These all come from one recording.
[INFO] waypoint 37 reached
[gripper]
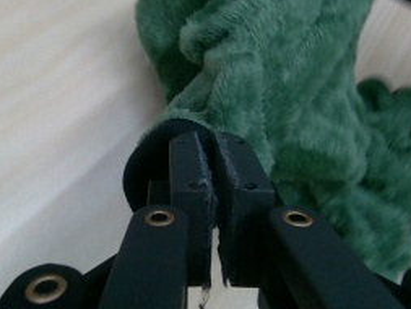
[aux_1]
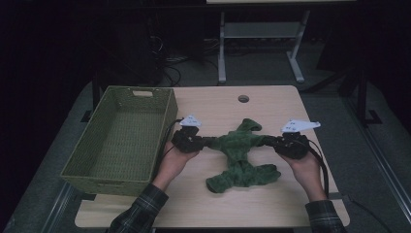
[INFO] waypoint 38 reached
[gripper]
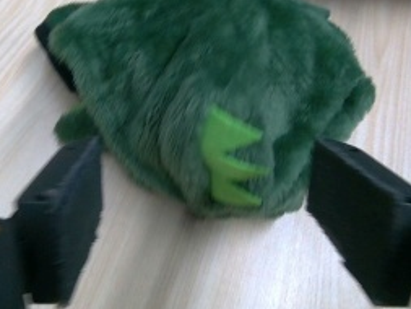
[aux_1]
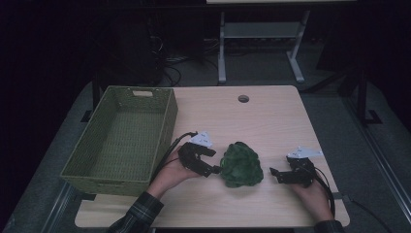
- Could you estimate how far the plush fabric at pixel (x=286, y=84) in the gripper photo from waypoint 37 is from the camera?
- 6.9 inches
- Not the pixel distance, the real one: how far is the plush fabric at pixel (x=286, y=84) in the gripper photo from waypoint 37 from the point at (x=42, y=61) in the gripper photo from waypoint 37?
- 6.8 inches
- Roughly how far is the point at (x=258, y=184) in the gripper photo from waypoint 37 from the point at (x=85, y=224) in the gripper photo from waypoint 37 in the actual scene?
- 5.5 inches
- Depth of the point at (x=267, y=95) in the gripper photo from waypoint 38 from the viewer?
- 6.1 inches
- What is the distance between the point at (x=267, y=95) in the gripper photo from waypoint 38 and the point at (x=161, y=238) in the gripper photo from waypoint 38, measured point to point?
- 3.4 inches
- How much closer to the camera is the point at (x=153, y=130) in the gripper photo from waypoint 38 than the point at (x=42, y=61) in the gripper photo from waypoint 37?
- 3.4 inches
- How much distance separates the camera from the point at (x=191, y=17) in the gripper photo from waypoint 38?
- 6.2 inches
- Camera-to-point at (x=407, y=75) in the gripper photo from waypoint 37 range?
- 13.2 inches
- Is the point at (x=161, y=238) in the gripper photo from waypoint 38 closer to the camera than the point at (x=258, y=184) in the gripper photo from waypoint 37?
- No
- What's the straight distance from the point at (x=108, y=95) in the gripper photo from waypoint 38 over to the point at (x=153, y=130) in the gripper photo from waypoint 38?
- 1.2 inches
